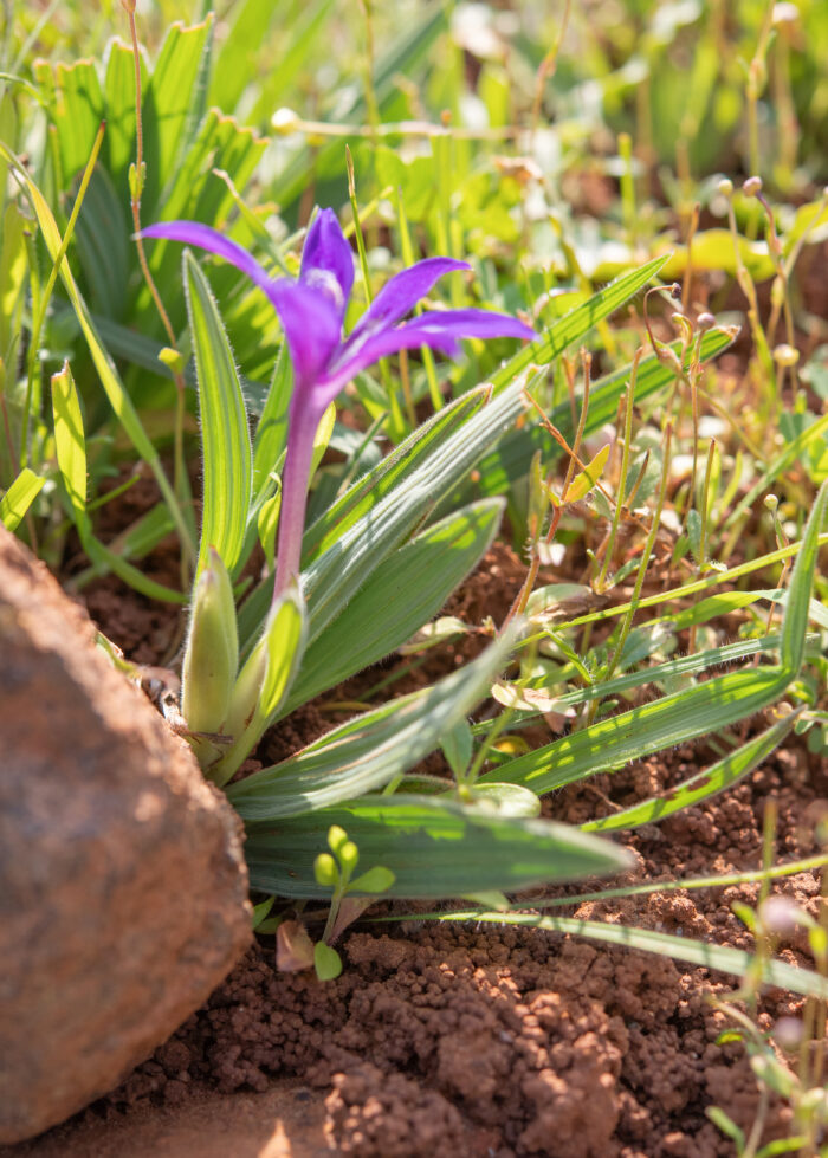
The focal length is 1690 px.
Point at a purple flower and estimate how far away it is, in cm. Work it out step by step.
Location: (328, 348)
Endpoints: (275, 596), (331, 209)
Apparent span = √((331 - 275)² + (596 - 209)²) = 391 px
Actual span ≈ 5.9 cm
Depth = focal length × actual span / apparent span = 1690 × 5.9 / 391 = 25.5 cm
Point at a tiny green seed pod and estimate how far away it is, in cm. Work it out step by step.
Location: (209, 651)
Endpoints: (202, 731), (217, 554)
Apparent span = √((217 - 202)² + (731 - 554)²) = 178 px
Actual span ≈ 2.8 cm
Depth = focal length × actual span / apparent span = 1690 × 2.8 / 178 = 26.6 cm
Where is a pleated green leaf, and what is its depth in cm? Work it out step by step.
Location: (429, 848)
Endpoints: (245, 845), (628, 855)
Apparent span = √((628 - 245)² + (855 - 845)²) = 383 px
Actual span ≈ 5.7 cm
Depth = focal length × actual span / apparent span = 1690 × 5.7 / 383 = 25.2 cm
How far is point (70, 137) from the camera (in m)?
0.338
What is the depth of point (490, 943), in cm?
27.8
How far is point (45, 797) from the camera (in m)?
0.226
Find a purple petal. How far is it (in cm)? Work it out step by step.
Location: (414, 338)
Endpoints: (317, 383), (521, 322)
Apparent span = √((521 - 317)² + (383 - 322)²) = 213 px
Actual span ≈ 3.2 cm
Depth = focal length × actual span / apparent span = 1690 × 3.2 / 213 = 25.4 cm
